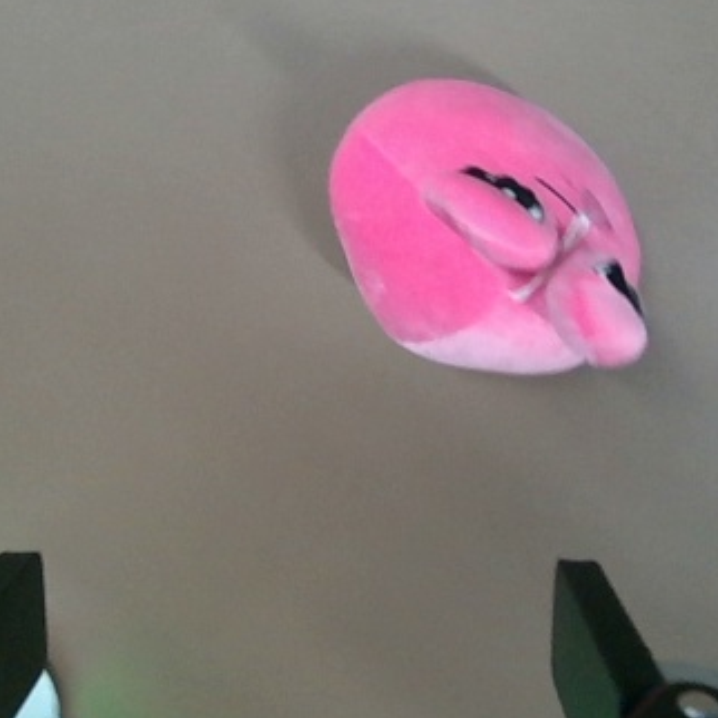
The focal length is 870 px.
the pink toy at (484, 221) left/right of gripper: right
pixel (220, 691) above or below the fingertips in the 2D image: below
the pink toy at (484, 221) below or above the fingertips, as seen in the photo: above
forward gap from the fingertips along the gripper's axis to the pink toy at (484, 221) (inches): 8.1
